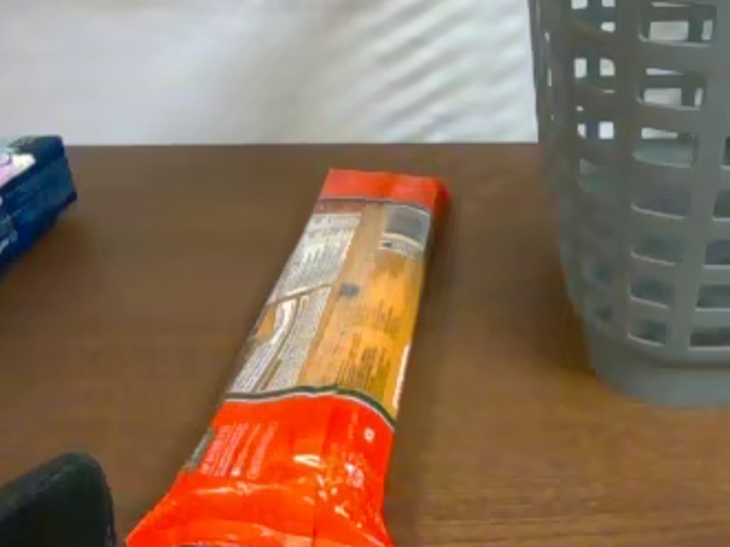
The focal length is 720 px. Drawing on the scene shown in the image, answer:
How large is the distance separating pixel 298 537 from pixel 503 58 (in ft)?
1.394

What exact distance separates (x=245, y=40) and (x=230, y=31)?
0.044ft

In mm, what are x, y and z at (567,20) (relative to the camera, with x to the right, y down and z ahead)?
(69, -86, 233)

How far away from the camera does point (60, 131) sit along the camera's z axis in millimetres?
673

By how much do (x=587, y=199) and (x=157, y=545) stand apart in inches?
8.41

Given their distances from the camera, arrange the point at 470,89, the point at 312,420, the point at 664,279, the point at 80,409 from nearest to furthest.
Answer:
the point at 664,279 → the point at 312,420 → the point at 80,409 → the point at 470,89

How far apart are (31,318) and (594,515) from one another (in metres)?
0.332

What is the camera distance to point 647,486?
29.3 cm

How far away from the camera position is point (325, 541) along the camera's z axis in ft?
0.903

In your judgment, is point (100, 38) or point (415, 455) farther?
point (100, 38)

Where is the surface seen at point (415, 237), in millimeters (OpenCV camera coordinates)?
(31, -21, 421)

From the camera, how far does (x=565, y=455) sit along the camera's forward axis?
31.5 centimetres

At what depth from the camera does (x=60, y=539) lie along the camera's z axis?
0.303 feet

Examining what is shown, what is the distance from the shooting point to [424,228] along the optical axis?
1.430 ft

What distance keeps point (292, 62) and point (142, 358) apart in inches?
11.85

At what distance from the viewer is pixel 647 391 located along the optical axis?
32.8cm

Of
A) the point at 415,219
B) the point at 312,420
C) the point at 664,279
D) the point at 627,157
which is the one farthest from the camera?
the point at 415,219

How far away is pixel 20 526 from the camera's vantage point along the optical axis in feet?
0.280

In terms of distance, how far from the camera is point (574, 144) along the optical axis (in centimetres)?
27.0

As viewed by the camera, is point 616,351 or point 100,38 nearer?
point 616,351

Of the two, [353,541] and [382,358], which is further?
[382,358]

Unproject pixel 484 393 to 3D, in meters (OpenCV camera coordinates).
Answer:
(0.060, 0.059, 0.354)

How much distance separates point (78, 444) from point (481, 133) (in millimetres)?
397
